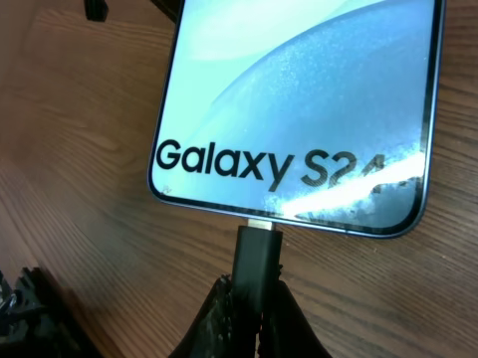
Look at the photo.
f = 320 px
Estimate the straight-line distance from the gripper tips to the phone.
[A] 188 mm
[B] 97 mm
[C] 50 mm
[C] 50 mm
